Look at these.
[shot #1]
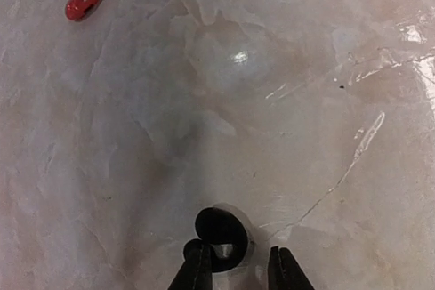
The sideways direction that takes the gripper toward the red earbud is left.
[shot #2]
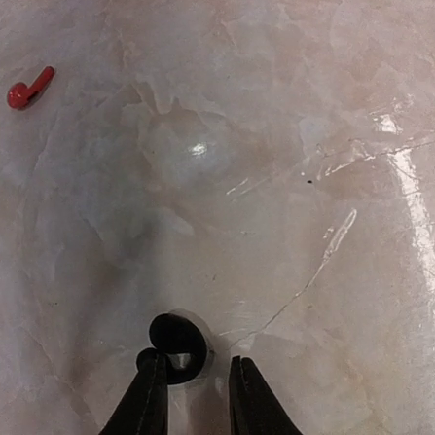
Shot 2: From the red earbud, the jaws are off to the right as seen in the photo.
